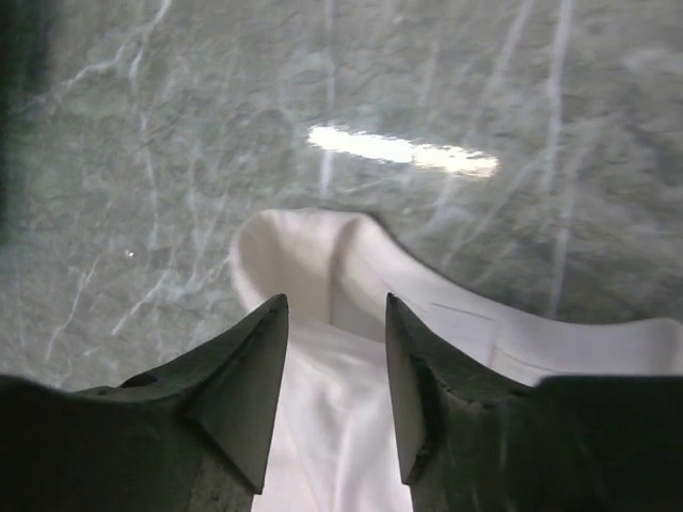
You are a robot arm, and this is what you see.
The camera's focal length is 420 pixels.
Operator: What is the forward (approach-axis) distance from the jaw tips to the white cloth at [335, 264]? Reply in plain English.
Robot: Roughly 4.4 cm.
